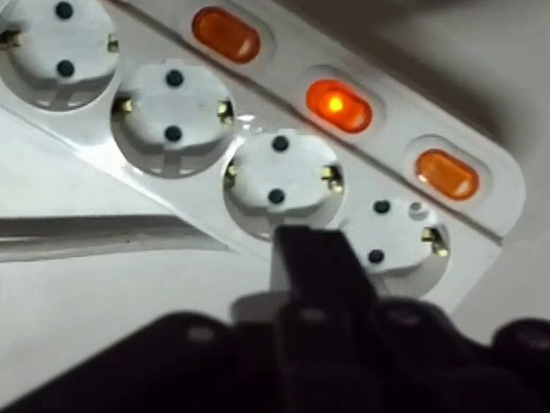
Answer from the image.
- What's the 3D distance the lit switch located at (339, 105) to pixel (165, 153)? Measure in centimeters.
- 6.0 cm.
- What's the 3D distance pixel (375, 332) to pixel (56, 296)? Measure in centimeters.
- 21.1 cm.
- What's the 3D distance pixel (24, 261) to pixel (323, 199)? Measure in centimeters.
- 11.2 cm.
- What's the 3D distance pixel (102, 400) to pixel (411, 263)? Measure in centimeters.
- 19.6 cm.
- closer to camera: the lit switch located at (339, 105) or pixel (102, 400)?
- Pixel (102, 400).
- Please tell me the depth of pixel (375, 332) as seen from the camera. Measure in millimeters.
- 128 mm.
